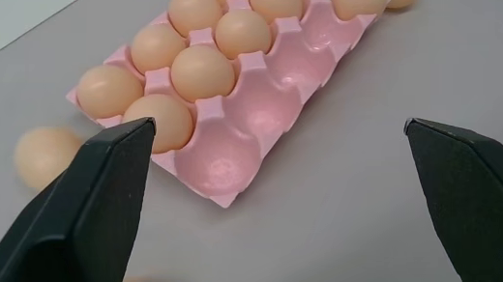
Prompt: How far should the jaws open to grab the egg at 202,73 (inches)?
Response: 1.6 inches

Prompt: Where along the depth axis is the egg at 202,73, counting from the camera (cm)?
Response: 23.7 centimeters

